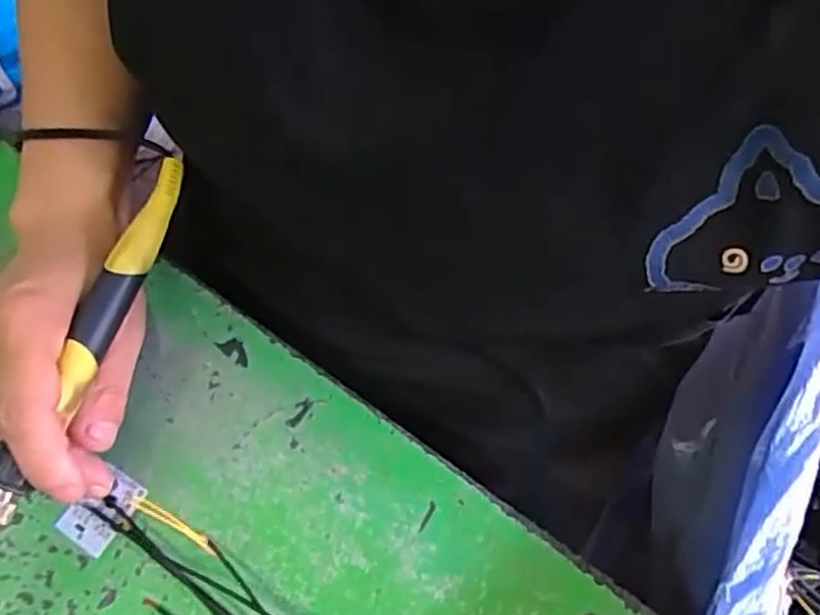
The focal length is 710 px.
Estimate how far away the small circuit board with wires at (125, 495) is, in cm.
30.7
